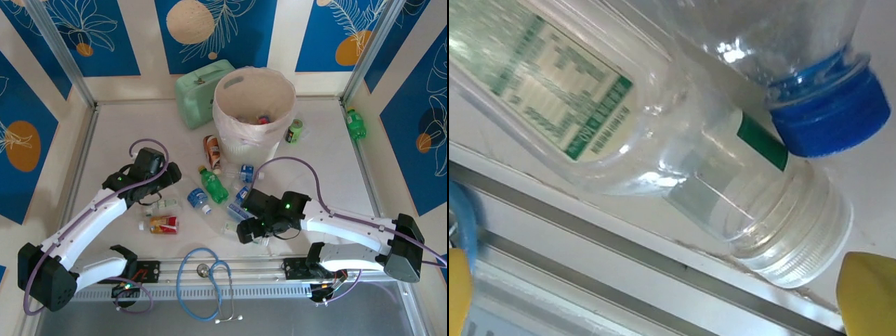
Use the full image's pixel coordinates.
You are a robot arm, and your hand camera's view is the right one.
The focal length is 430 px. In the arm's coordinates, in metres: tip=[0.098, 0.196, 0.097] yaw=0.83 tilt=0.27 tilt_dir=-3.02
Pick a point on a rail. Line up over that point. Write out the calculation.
Rail: at (631, 294)
Going straight down, the gripper lands at: (682, 190)
Gap right in the image ≈ -0.028 m
Gap up in the image ≈ -0.079 m
Image right, in the arm's axes = (cos(yaw), sin(yaw)) = (cos(0.83), sin(0.83)) = (0.675, 0.738)
Image up, in the arm's axes = (-sin(yaw), cos(yaw)) = (-0.738, 0.675)
Move = gap right * image right + gap up * image up = -0.028 * (0.675, 0.738) + (-0.079) * (-0.738, 0.675) = (0.039, -0.074) m
New position = tip + move = (0.098, 0.196) + (0.039, -0.074) = (0.137, 0.122) m
Length of the move = sqrt(0.039^2 + (-0.074)^2) = 0.084 m
Already lined up (within 0.02 m)? 0.084 >= 0.02, so no
